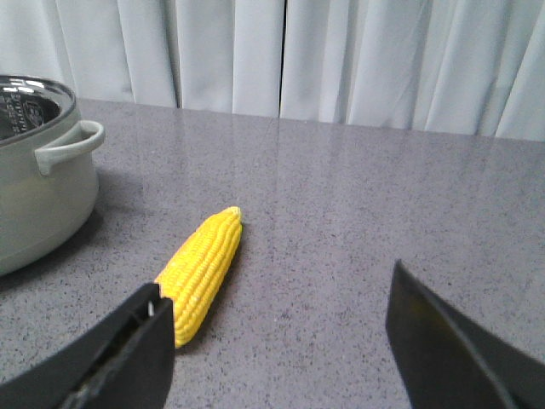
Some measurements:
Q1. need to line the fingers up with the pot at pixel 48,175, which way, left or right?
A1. left

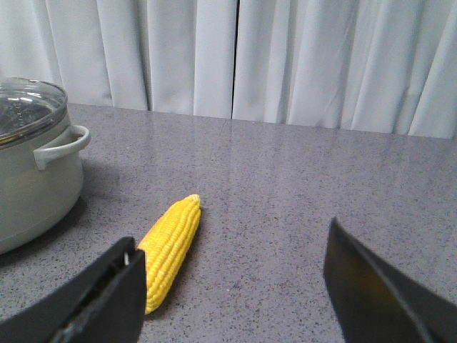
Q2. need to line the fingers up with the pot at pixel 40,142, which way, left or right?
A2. left

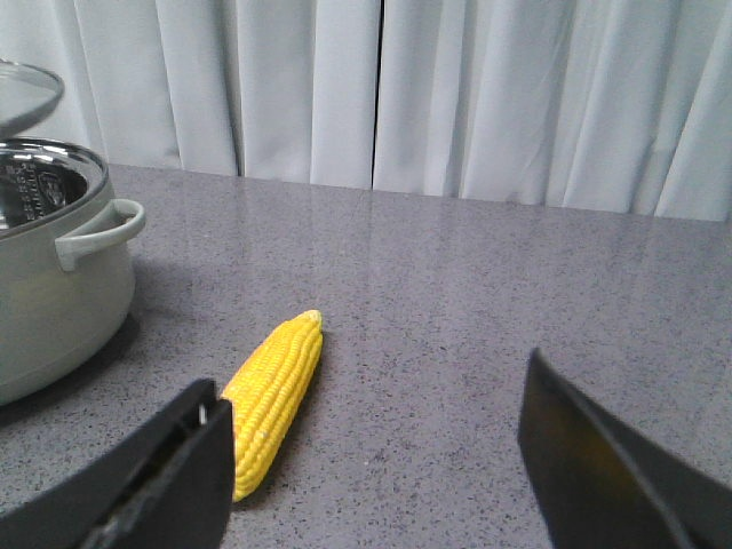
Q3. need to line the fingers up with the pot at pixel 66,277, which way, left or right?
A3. left

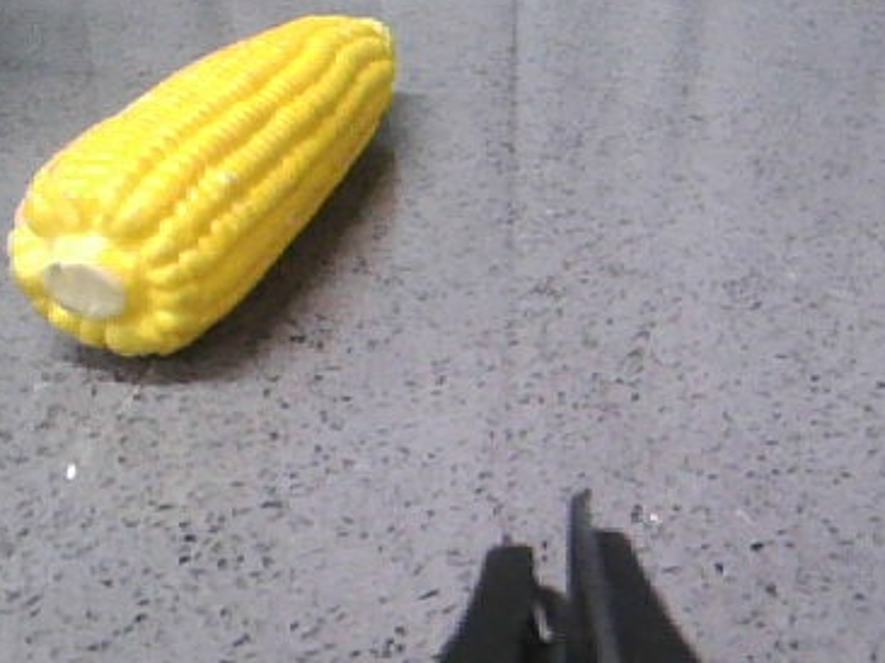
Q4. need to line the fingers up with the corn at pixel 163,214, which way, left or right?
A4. left

